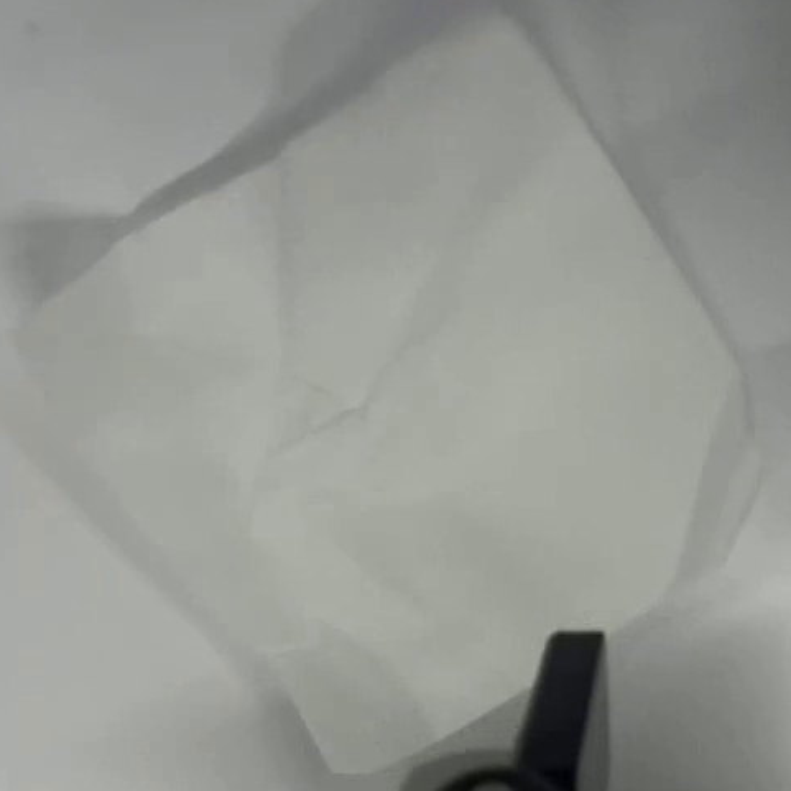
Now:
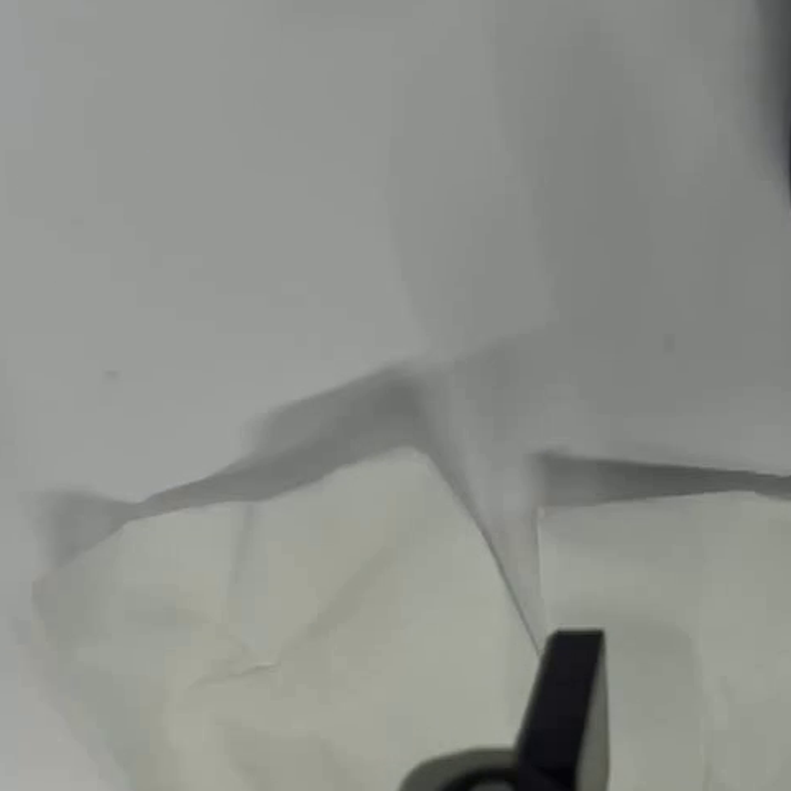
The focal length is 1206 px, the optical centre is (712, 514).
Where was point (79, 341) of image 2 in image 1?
out of view
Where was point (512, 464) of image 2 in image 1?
[634, 38]
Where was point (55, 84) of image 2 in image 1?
out of view
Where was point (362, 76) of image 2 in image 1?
out of view
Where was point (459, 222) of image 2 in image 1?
out of view
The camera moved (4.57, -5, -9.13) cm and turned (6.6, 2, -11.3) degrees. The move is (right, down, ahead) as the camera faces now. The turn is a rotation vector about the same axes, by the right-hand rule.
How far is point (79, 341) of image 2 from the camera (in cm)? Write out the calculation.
Same point in image 1: out of view, so can't triangulate
Depth by eye ≈ 31.0 cm
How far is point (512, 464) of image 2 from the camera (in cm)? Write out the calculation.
Same point in image 1: (634, 38)
Lens distortion: small
With the camera's turn undone = (634, 38) rotated by (-6.6, -2, 11.3) degrees = (674, 181)
Parallax in y = 181 − 464 = -283 px
Pixels from centre = 181 − 514 = -333 px
Depth = (focal length × move down − pixels from centre × move ahead) / parallax = (1206 × (-5) − (-333) × (-9.13)) / (-283) = (-6030 − 3040.29) / (-283) = -9070.29 / (-283) = 32.1 cm
